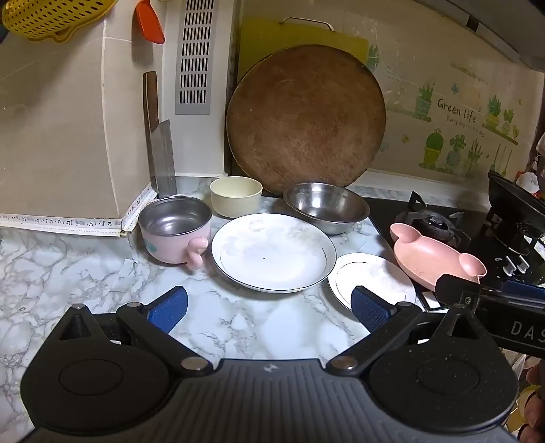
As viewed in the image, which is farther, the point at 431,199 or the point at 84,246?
the point at 431,199

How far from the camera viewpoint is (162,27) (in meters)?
0.381

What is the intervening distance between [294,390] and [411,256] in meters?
0.489

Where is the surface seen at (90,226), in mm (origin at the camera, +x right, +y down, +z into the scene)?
(-306, 1, 362)

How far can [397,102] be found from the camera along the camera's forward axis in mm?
622

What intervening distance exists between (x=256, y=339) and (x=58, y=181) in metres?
0.401

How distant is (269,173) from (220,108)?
7.38 inches

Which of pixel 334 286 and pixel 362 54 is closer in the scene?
pixel 334 286

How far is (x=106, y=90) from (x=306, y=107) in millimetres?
395

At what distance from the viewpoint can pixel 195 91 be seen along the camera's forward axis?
0.478 metres

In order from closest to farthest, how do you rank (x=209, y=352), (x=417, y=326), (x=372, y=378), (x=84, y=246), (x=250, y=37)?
(x=372, y=378) → (x=417, y=326) → (x=209, y=352) → (x=84, y=246) → (x=250, y=37)

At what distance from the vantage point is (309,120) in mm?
523

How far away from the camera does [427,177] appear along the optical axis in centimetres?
75.5

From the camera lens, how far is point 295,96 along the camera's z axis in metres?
0.488

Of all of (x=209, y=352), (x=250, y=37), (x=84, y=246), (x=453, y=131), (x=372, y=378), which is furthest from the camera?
(x=453, y=131)

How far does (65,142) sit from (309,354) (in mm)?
461

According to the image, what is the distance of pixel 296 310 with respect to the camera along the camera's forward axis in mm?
343

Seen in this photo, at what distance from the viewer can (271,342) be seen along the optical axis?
29.6 cm

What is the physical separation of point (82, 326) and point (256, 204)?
474 millimetres

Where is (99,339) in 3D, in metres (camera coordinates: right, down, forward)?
(-0.052, 0.035, 0.061)

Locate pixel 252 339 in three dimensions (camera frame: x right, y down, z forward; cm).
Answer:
(-2.0, 14.2, 29.7)

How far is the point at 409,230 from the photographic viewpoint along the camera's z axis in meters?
0.491
